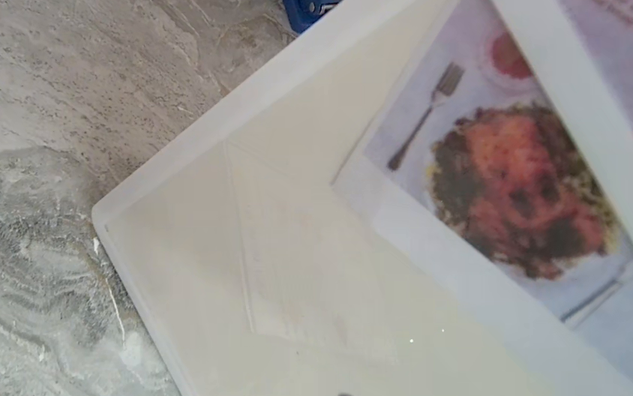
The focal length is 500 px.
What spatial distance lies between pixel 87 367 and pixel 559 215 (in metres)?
0.21

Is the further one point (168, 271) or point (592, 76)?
point (168, 271)

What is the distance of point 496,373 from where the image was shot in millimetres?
133

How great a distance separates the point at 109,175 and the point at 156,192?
7.2cm

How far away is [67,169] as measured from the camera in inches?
9.55

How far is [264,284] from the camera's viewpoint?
0.17 meters

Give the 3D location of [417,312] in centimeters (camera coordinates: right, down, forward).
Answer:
(2.4, 2.6, 13.9)

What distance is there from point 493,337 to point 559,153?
4.5 centimetres

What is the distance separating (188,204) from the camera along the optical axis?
187 mm

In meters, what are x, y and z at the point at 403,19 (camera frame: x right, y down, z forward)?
(0.019, -0.038, 0.117)

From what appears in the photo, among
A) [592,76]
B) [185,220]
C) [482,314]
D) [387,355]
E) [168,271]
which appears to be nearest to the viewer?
[592,76]

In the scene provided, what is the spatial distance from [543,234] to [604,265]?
0.036ft

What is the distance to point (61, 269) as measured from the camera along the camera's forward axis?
0.24 m

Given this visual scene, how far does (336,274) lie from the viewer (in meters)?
0.15

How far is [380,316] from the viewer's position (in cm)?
14.7

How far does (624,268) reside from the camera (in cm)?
10.9

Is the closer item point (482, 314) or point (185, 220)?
point (482, 314)

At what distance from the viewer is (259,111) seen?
5.91 inches

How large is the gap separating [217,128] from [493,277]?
0.304ft

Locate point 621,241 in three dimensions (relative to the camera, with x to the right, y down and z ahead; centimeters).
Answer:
(5.5, 0.7, 10.7)

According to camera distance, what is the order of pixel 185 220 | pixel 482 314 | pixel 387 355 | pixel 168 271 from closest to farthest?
pixel 482 314 < pixel 387 355 < pixel 185 220 < pixel 168 271

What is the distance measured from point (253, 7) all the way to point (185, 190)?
176mm

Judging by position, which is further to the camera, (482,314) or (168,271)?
(168,271)
